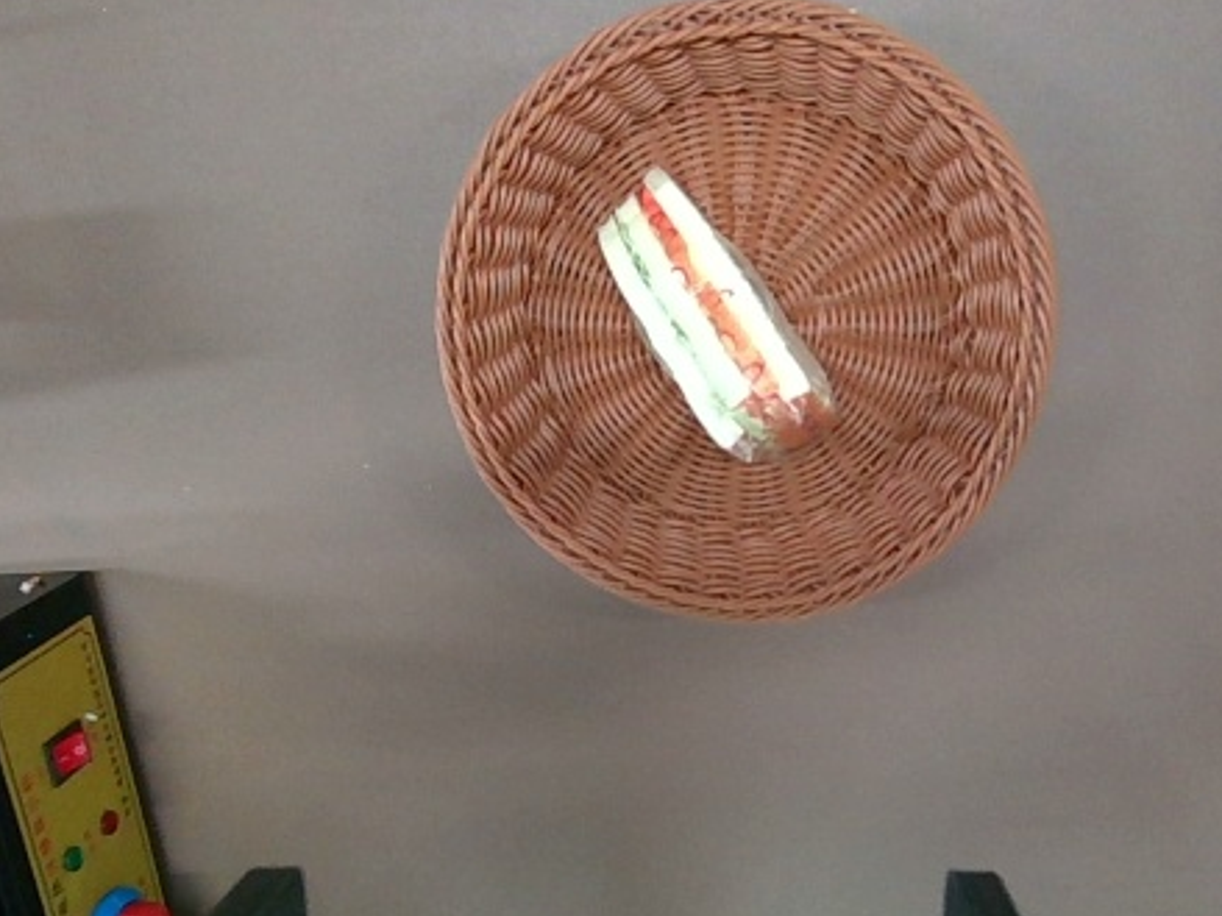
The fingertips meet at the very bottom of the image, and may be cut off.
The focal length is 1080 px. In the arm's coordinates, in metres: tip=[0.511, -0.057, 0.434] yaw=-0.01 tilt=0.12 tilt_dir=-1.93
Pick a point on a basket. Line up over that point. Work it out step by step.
Basket: at (822, 137)
Where the gripper would land: (719, 416)
Gap right in the image ≈ 0.053 m
Gap up in the image ≈ 0.139 m
Image right, in the arm's axes = (cos(yaw), sin(yaw)) = (cos(-0.01), sin(-0.01)) = (1.000, -0.010)
Image up, in the arm's axes = (-sin(yaw), cos(yaw)) = (0.010, 1.000)
Move = gap right × image right + gap up × image up = 0.053 × (1.000, -0.010) + 0.139 × (0.010, 1.000) = (0.054, 0.138) m
Target = tip + move = (0.511, -0.057) + (0.054, 0.138) = (0.565, 0.081) m
Length of the move = √(0.054² + 0.138²) = 0.148 m
Lined up to begin with (within 0.02 m)? 0.148 ≥ 0.02, so no
